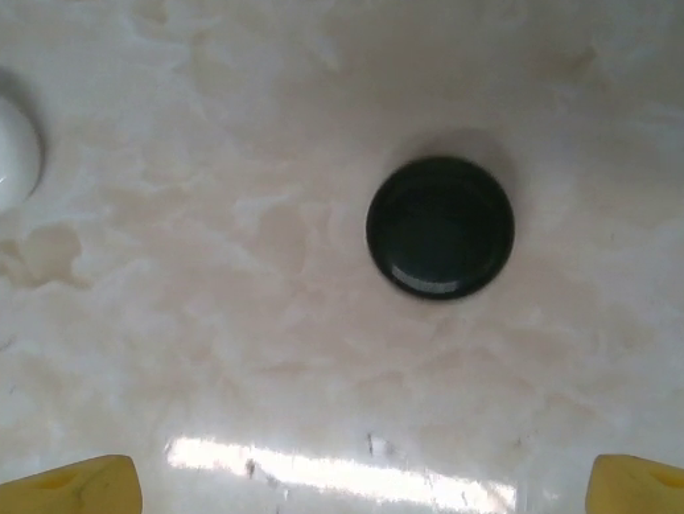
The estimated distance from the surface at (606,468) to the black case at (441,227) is 9.6 cm.
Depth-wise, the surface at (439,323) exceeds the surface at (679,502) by 12.1 cm.
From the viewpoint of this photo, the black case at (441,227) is 16.8 cm away.
